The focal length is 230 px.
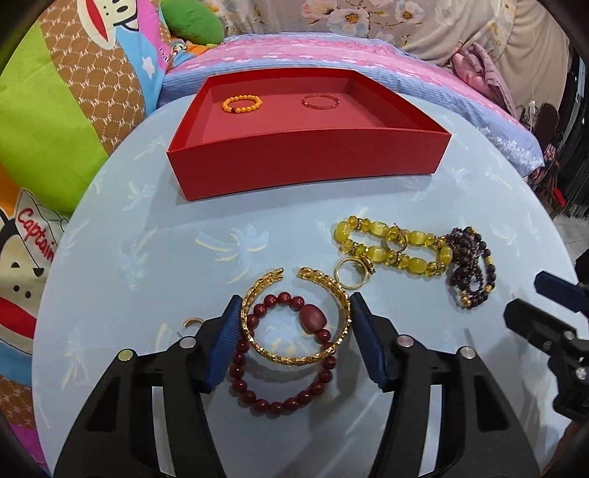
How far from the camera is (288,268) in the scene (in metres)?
0.140

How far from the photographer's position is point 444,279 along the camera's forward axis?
0.442 ft

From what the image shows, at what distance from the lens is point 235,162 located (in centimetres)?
15.0

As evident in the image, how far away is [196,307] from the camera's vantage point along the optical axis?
0.404 feet

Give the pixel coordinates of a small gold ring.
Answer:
[191, 322]

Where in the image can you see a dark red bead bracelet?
[279,400]

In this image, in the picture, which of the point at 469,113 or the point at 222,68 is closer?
the point at 222,68

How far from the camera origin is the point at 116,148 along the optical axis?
24.2 centimetres

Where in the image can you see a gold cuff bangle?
(290, 358)

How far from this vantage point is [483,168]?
0.225m

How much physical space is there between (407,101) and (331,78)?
163 millimetres

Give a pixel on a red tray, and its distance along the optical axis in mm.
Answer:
(306, 165), 165 mm

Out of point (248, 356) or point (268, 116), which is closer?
point (248, 356)

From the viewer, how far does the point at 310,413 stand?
0.297ft

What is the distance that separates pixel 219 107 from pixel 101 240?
0.251 metres

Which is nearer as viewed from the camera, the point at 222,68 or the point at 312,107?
the point at 312,107

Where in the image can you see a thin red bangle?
[319,102]

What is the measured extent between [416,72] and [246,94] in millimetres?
570

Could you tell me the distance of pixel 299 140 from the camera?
0.145m

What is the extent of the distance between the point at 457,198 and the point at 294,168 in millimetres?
166

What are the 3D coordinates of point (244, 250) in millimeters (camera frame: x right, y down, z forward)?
(-33, 8, 147)

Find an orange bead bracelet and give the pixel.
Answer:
(241, 103)

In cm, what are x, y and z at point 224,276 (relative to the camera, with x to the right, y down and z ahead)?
(-4.4, 2.3, 13.6)
